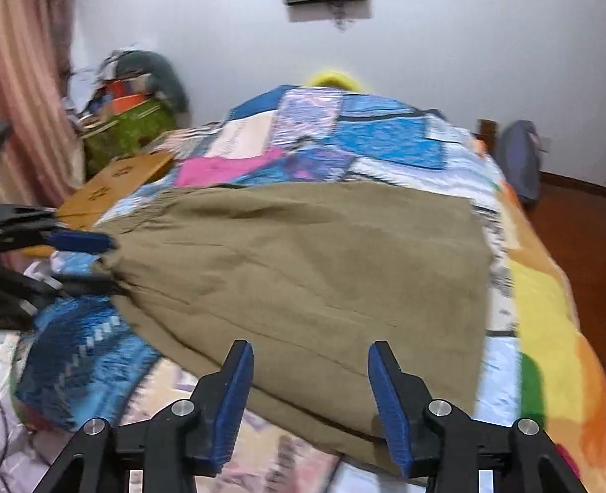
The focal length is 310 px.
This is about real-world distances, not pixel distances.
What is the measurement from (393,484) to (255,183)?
39.4 centimetres

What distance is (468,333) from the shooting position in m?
0.214

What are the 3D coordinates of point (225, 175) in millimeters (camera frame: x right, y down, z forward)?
(-167, -156, 641)

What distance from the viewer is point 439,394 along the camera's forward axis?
17.6cm

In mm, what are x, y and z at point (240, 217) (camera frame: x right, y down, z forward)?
(-61, -29, 294)

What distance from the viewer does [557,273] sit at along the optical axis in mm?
306

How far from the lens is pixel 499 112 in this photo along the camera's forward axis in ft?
4.290

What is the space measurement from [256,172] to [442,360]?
35.8cm

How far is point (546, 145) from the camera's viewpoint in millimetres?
1316

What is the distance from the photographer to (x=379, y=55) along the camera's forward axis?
4.320ft

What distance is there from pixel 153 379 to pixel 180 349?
0.094 ft

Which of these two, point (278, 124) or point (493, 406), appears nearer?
point (493, 406)

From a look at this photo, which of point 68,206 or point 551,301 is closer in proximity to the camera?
point 551,301

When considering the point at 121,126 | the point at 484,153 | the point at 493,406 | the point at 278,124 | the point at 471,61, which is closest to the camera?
the point at 493,406

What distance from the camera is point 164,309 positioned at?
20.4 cm

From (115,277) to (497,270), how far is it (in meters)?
0.371

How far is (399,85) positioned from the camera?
139.6 centimetres

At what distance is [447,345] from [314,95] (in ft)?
2.649

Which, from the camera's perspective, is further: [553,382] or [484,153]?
[484,153]

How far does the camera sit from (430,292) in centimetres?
23.9

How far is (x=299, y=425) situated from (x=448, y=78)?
1679mm

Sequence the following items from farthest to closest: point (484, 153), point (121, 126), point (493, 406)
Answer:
point (121, 126)
point (484, 153)
point (493, 406)

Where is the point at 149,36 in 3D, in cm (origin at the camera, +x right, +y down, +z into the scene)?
(-94.8, -133.6, 140.6)
